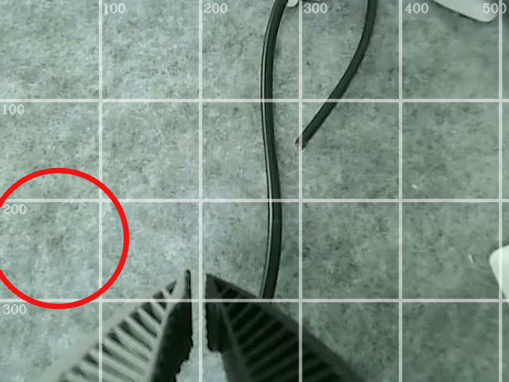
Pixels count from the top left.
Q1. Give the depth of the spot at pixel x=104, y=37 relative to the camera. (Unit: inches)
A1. 7.0

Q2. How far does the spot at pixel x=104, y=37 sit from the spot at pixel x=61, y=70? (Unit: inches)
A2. 0.8

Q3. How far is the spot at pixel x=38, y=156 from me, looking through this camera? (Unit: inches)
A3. 6.6

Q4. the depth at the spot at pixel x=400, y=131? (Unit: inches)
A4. 6.3

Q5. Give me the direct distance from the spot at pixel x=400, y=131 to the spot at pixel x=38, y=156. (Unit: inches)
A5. 4.7

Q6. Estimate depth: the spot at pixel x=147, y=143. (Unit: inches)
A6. 6.5

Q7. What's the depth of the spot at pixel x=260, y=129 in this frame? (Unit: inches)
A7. 6.5

